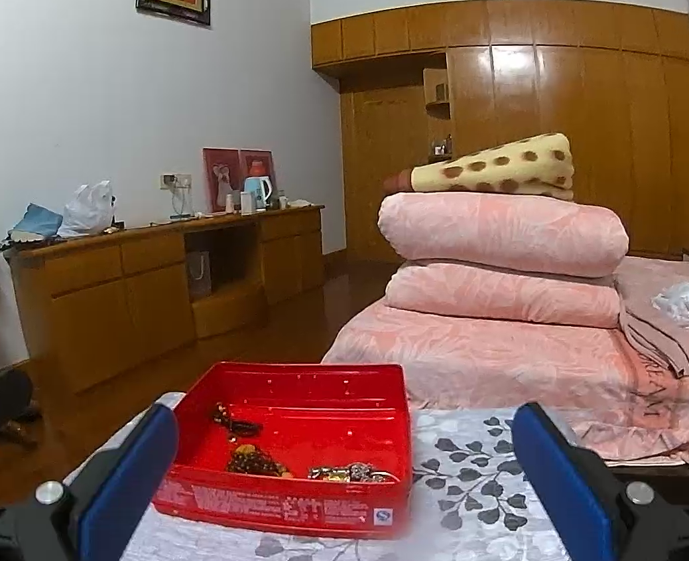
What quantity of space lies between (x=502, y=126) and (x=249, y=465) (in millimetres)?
3275

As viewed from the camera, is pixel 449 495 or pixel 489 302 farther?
pixel 489 302

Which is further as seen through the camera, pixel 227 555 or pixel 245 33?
pixel 245 33

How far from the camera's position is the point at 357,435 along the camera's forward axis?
1.518 ft

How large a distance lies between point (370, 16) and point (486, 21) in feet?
3.530

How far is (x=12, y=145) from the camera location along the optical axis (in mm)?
1359

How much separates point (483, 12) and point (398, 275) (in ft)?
9.935

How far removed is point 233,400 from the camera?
0.528 meters

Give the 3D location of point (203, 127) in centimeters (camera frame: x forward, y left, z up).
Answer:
(249.3, 94.7, 103.6)

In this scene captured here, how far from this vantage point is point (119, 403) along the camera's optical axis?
4.665 feet

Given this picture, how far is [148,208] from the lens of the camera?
217.7 cm

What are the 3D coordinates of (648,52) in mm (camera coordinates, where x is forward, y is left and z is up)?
(2240, -2484, 1903)

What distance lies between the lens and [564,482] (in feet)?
0.254

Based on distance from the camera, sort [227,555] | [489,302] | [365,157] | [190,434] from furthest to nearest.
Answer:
[365,157] → [489,302] → [190,434] → [227,555]

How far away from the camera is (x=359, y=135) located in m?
4.047

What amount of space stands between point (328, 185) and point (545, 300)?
10.883 ft

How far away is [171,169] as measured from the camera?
2.296 metres
